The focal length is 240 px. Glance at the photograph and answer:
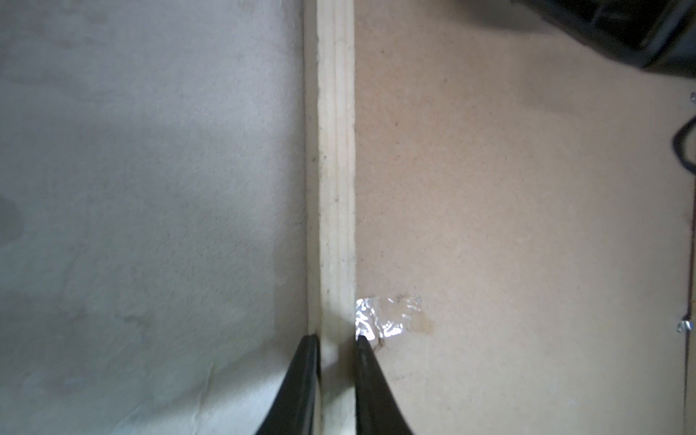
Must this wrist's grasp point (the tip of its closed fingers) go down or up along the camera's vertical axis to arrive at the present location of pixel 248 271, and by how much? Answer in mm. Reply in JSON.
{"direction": "up", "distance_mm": 27}

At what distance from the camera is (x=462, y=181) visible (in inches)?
4.86

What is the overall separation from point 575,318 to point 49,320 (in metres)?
0.26

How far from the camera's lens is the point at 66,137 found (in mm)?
81

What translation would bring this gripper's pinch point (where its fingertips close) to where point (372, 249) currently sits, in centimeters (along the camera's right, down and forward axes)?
(1.7, -3.4, 1.6)

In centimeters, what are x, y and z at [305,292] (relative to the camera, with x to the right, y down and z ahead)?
(-1.3, 3.4, 10.9)

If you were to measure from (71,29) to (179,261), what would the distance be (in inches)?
3.17

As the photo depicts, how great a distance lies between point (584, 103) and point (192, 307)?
241mm

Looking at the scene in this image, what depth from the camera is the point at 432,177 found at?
11.9cm

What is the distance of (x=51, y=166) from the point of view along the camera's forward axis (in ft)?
0.26

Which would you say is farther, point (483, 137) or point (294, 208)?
point (483, 137)

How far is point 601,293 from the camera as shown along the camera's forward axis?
16.0 centimetres

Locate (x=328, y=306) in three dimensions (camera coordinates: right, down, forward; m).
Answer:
(-0.002, 0.032, 0.086)

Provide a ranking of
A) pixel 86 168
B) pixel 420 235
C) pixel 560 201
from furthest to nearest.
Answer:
pixel 560 201 > pixel 420 235 > pixel 86 168

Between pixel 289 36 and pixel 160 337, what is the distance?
0.400 ft

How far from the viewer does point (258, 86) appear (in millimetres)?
98

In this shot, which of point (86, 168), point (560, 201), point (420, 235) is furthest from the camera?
point (560, 201)

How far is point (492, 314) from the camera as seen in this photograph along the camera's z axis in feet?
0.43

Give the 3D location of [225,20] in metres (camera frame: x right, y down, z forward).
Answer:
(-0.042, -0.069, 0.094)

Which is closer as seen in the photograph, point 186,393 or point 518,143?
point 186,393

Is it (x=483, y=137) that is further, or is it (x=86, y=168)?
(x=483, y=137)

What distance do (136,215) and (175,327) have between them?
0.138 ft

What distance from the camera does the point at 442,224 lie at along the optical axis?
4.73 inches

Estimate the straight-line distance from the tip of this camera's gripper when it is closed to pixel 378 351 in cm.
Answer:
3.0

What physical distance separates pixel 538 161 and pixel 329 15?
0.443 ft

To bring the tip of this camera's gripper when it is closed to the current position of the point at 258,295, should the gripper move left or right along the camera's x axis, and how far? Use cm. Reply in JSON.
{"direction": "left", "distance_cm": 3.2}

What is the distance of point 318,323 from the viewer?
88 mm
